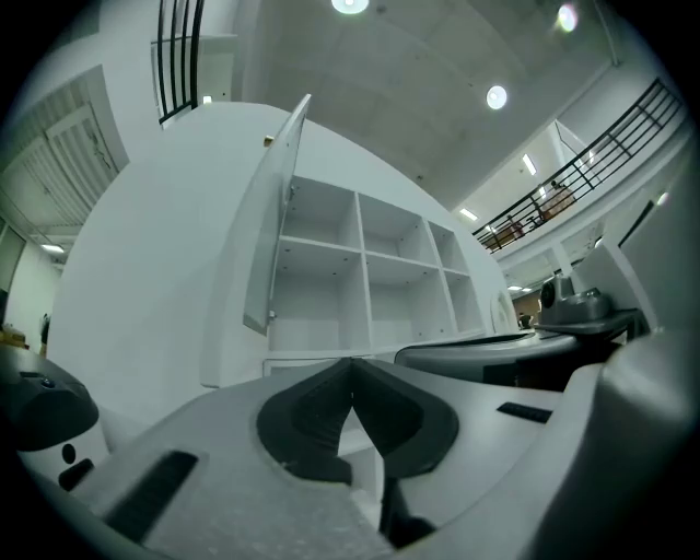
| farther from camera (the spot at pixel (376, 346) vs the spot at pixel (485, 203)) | the spot at pixel (485, 203) |
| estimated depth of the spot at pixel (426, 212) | 1.42 m |
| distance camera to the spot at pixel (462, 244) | 1.51 m |
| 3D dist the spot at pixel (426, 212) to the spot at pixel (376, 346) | 1.32 m |
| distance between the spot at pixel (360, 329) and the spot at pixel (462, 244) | 1.61 m |
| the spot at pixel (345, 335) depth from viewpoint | 0.59 m |
